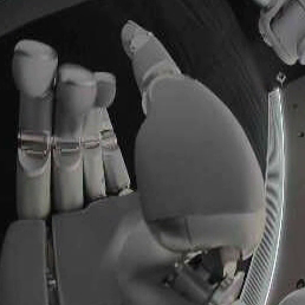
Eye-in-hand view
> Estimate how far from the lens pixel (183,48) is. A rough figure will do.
Estimated at 97 centimeters.
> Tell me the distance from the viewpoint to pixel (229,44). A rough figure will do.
138 centimeters or so.
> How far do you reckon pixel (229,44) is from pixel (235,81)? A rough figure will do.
My estimate is 31 centimeters.
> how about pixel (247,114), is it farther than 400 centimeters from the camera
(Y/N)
N
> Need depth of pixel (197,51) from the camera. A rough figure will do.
About 106 centimeters.
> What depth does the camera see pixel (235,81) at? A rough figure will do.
Estimated at 141 centimeters.
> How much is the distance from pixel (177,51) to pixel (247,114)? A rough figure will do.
I get 111 centimeters.
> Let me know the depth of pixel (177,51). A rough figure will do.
It's roughly 94 centimeters from the lens.
